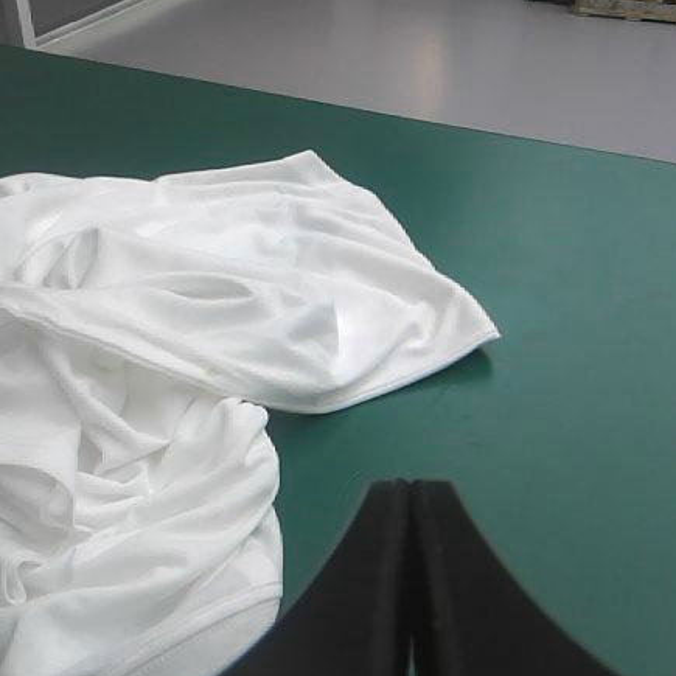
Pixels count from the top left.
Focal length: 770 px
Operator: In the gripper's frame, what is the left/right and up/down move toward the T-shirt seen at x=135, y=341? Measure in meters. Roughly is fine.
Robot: Left: 0.12 m / down: 0.06 m.
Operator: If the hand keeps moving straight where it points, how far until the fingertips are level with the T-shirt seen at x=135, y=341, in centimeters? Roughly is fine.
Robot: Approx. 23 cm.
